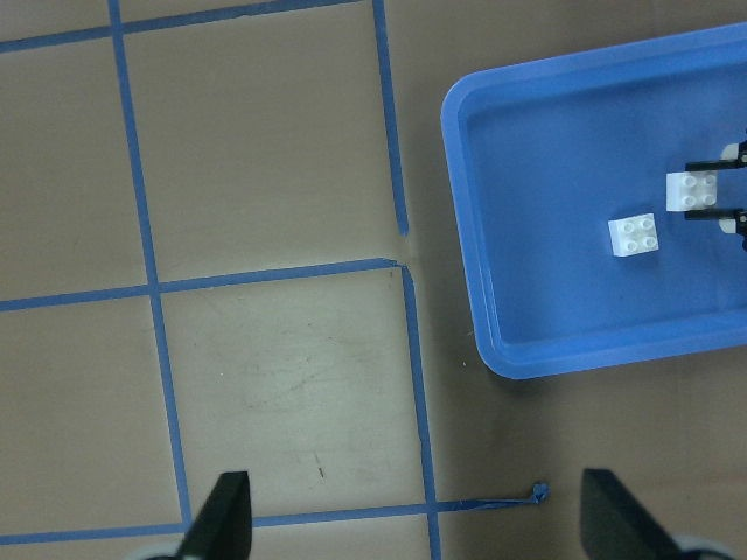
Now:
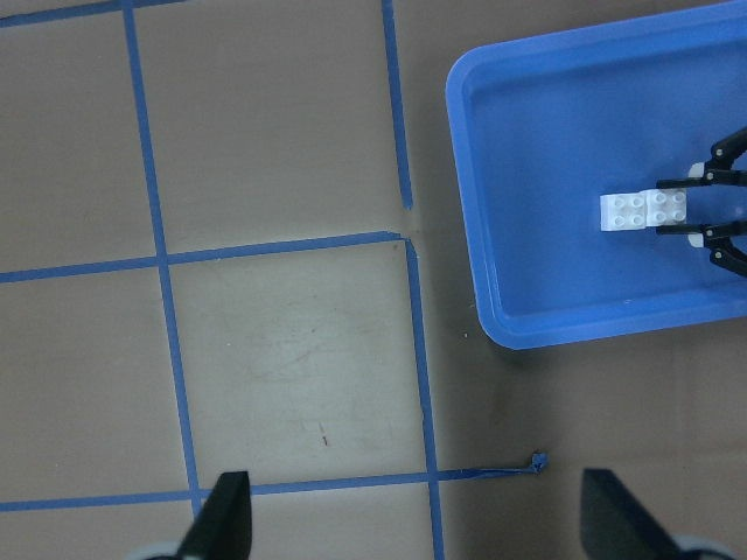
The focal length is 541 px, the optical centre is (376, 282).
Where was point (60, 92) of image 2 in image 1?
[49, 119]
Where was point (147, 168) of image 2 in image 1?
[138, 195]
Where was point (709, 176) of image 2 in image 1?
moved
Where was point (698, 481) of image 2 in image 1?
[704, 511]
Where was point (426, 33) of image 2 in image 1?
[421, 56]
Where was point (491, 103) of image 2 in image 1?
[488, 127]
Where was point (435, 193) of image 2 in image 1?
[432, 219]
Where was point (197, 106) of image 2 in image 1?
[189, 132]
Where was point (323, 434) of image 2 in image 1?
[319, 465]
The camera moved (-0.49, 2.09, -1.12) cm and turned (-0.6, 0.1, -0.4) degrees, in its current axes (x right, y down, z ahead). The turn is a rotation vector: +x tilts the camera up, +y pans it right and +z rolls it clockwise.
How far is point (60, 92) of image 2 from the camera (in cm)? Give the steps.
Match in image 1: (49, 119)
Lens distortion: small
With the camera's turn undone = (49, 119) rotated by (0.6, -0.1, 0.4) degrees = (48, 110)
Parallax in y = 110 - 92 = 18 px
Pixels from centre = 110 - 282 = -172 px
Depth = (focal length · move down - pixels from centre · move ahead) / parallax = (541 · 2.09 - (-172) · (-1.12)) / 18 = (1130.69 - 192.64) / 18 = 938.05 / 18 = 52.1 cm
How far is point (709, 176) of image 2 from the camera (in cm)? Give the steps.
Match in image 1: it moved, so can't triangulate
Depth by eye ≈ 44.1 cm
